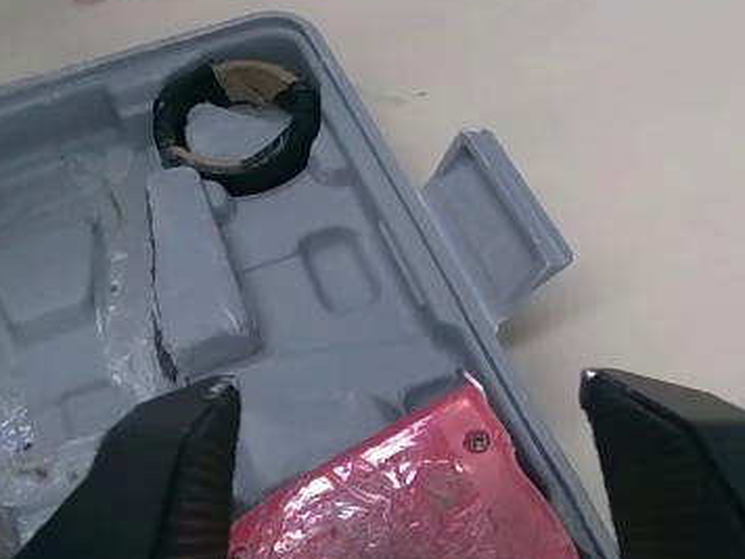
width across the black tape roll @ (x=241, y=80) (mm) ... 45
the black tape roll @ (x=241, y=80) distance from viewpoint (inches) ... 9.1
